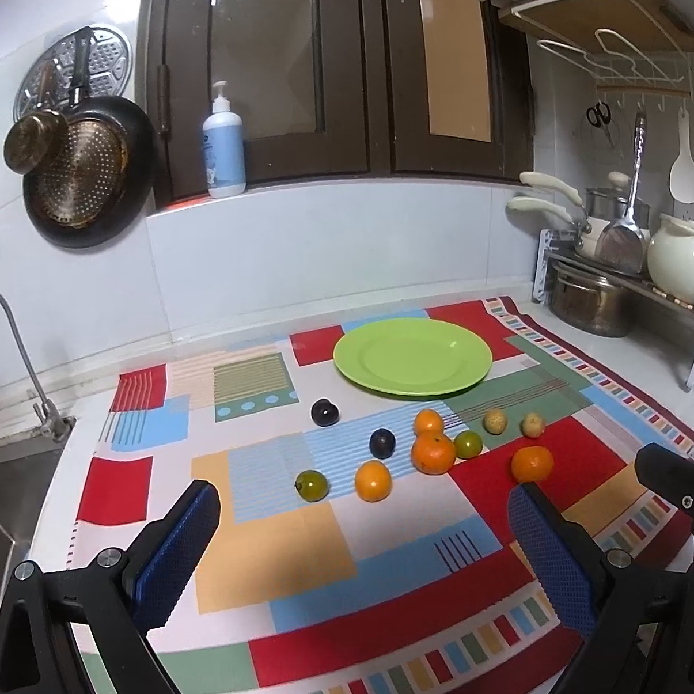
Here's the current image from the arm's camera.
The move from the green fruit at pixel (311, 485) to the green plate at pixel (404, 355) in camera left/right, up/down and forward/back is 10.2 cm right, 12.6 cm up and 21.4 cm forward.
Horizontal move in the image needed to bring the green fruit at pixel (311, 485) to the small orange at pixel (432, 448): right.
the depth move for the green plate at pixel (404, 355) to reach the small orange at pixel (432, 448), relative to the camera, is closer
